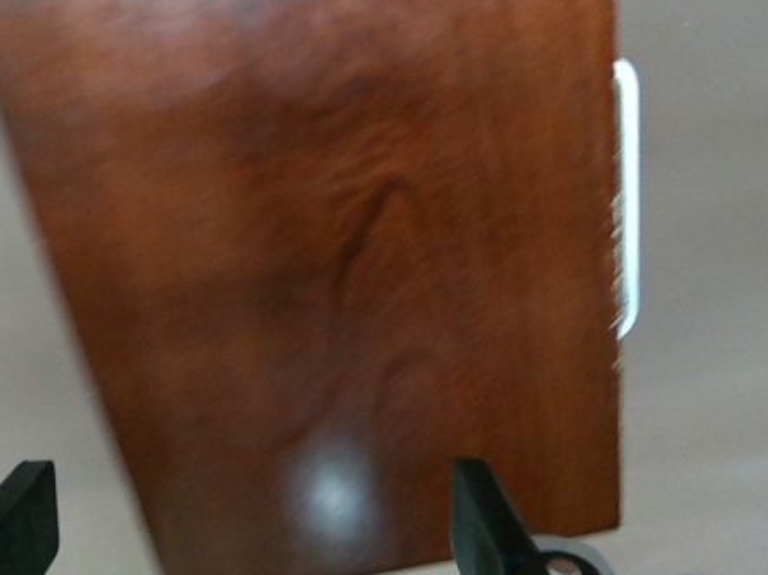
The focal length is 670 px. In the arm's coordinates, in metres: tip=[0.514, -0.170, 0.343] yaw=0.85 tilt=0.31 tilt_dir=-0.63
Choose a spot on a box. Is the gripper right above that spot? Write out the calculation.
Box: at (326, 234)
Going straight down, the gripper lands at: (262, 240)
Gap right in the image ≈ 0.029 m
Gap up in the image ≈ 0.002 m
Image right, in the arm's axes = (cos(yaw), sin(yaw)) = (cos(0.85), sin(0.85)) = (0.660, 0.751)
Image up, in the arm's axes = (-sin(yaw), cos(yaw)) = (-0.751, 0.660)
Move = gap right × image right + gap up × image up = 0.029 × (0.660, 0.751) + 0.002 × (-0.751, 0.660) = (0.018, 0.023) m
Goal = tip + move = (0.514, -0.170) + (0.018, 0.023) = (0.532, -0.147) m
Length of the move = √(0.018² + 0.023²) = 0.029 m
Lined up (within 0.02 m)? 0.029 ≥ 0.02, so no
